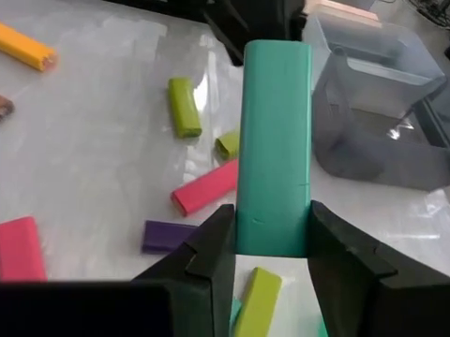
Q1. In a left-right flipped copy of this picture, which side would the teal bar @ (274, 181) be on relative to the purple block @ (165, 234), left or right?
A1. left

Q2. After a horizontal flip of the image, would the teal bar sit on the right side of the purple block @ (165, 234)?
A2. no

Q3. In a depth map from this camera where larger values mean farther, would the teal bar have a smaller value than the purple block @ (165, 234)?
A3. yes

